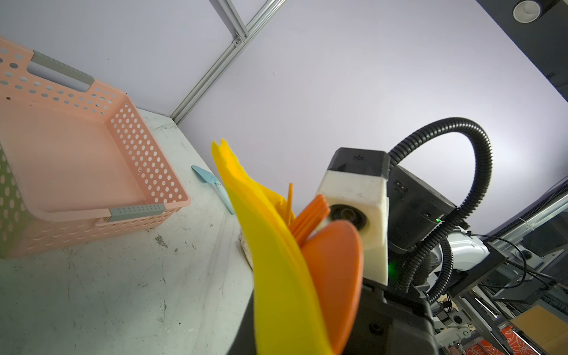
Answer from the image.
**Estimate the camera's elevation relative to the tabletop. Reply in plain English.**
The lens's height over the tabletop is 30.6 centimeters.

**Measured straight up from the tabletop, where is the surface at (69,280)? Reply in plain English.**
The surface at (69,280) is 0.0 centimeters above the tabletop.

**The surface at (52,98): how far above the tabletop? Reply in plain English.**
Relative to the tabletop, the height of the surface at (52,98) is 2.3 centimeters.

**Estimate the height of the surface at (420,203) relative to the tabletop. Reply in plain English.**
The surface at (420,203) is 34.6 centimeters above the tabletop.

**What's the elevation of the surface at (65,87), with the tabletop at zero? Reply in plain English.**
Measured up from the tabletop, the surface at (65,87) is at 5.1 centimeters.

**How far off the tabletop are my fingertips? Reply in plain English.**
To bring its tips level with the tabletop, the hand must descend 25.5 centimeters.

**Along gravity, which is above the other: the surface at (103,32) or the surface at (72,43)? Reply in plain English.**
Of the surface at (103,32) and the surface at (72,43), the surface at (103,32) is higher.

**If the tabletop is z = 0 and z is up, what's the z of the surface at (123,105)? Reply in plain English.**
The surface at (123,105) is 6.4 centimeters above the tabletop.

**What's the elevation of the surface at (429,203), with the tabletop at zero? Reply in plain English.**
Measured up from the tabletop, the surface at (429,203) is at 35.1 centimeters.

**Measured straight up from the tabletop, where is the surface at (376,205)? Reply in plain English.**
Measured up from the tabletop, the surface at (376,205) is at 31.3 centimeters.

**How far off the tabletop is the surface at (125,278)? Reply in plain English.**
Relative to the tabletop, the height of the surface at (125,278) is 0.0 centimeters.

